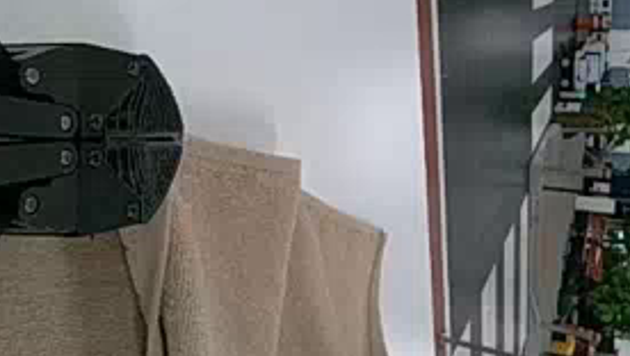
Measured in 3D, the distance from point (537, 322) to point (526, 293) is 1.2 m.
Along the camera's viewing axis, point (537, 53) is 6.2 m out.
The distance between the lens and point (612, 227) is 11.6 m.
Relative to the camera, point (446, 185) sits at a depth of 3.4 m.
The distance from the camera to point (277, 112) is 0.4 m.
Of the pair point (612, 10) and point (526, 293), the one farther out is point (612, 10).
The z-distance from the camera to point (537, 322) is 7.3 m.
